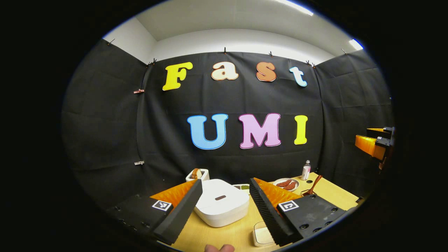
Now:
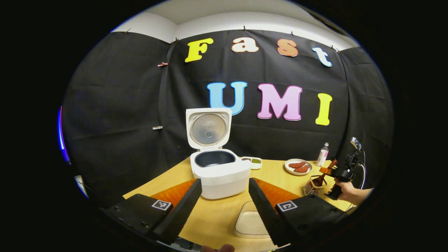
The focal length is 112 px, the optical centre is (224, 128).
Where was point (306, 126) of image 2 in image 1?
[286, 148]
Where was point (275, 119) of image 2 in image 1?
[257, 147]
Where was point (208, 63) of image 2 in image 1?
[187, 93]
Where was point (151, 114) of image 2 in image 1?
[131, 149]
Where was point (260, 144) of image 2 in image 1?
[246, 172]
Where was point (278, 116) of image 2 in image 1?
[259, 144]
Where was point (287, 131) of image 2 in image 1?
[269, 156]
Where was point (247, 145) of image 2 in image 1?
[233, 173]
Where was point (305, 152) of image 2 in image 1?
[288, 171]
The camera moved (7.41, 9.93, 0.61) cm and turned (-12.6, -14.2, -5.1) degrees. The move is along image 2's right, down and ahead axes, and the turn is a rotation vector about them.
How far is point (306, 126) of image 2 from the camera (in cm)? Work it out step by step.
Match in image 1: (286, 148)
Lens distortion: too large to triangulate
Depth by eye ≈ 70.9 cm
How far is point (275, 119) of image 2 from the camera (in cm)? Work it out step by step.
Match in image 1: (257, 147)
Lens distortion: too large to triangulate
Depth by eye ≈ 77.2 cm
